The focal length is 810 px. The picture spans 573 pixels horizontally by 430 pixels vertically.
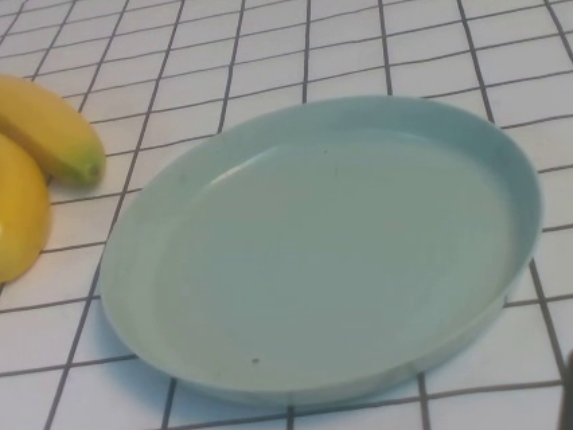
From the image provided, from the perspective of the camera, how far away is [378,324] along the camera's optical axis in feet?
0.988

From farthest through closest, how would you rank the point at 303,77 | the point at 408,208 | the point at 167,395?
the point at 303,77 → the point at 408,208 → the point at 167,395

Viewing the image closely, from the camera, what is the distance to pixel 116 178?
43.0 centimetres

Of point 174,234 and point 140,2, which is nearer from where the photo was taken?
point 174,234

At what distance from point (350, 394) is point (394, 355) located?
26mm

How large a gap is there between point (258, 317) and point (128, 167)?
153 mm

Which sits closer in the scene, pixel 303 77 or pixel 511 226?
pixel 511 226

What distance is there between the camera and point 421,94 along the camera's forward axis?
0.428 meters

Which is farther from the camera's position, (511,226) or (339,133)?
(339,133)

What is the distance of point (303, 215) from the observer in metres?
0.364

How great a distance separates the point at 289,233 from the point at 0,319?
13.3 centimetres

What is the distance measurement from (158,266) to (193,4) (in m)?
0.290

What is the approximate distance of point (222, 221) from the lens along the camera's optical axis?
0.374 metres

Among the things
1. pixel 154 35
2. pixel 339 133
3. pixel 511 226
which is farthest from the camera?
pixel 154 35

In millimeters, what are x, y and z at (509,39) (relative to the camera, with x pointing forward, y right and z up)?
(452, 123, 97)

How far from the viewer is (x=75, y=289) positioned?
36.4 centimetres

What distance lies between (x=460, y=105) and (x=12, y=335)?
24.0cm

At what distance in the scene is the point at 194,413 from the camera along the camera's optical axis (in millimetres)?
292

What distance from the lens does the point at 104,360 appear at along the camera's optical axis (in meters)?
0.324

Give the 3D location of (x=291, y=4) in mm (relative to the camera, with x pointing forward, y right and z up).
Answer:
(553, 3, 141)

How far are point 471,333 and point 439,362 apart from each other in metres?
0.015

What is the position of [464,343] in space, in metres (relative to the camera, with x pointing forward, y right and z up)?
(0.281, 0.063, -0.045)

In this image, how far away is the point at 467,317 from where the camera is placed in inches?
11.54
